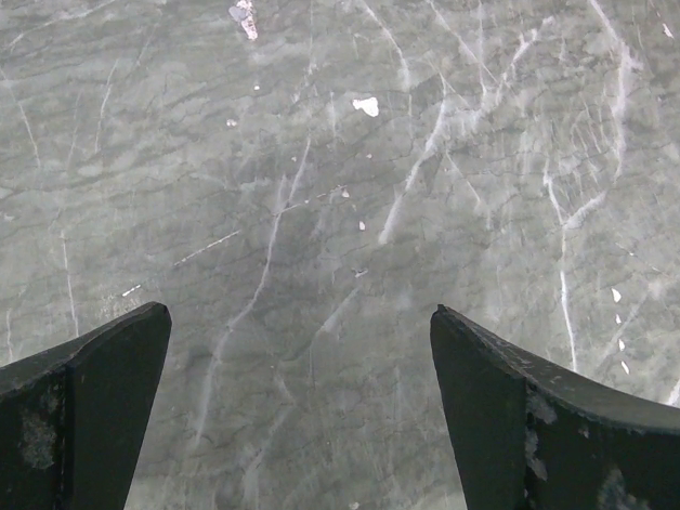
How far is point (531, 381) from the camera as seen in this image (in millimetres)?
86

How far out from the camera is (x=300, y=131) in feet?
0.688

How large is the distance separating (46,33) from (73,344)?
0.604ft

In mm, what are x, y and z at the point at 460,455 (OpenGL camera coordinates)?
(30, -51, -119)

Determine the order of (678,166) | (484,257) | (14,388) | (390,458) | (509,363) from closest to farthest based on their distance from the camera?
(14,388) → (509,363) → (390,458) → (484,257) → (678,166)

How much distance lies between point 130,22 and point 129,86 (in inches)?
1.52

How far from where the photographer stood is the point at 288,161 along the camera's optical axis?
8.00 inches

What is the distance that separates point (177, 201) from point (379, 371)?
0.347ft

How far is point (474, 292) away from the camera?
193mm

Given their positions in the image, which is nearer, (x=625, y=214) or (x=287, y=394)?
(x=287, y=394)

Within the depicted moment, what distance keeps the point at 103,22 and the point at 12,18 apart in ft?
0.137

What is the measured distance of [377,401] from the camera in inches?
6.78

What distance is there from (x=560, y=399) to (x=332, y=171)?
0.146 m

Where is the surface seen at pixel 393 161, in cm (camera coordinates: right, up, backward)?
(2.4, 4.2, -21.0)

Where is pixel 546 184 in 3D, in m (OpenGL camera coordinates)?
(0.094, 0.032, -0.217)

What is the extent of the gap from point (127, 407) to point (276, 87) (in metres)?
0.157

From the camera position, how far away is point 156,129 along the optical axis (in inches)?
7.89

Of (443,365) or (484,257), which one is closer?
(443,365)

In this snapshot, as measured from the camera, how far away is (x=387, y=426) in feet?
0.556

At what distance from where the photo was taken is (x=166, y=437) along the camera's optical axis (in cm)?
15.8

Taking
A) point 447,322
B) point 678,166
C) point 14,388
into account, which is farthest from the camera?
point 678,166

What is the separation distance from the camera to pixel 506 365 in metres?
0.095

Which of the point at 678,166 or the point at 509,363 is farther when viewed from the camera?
the point at 678,166
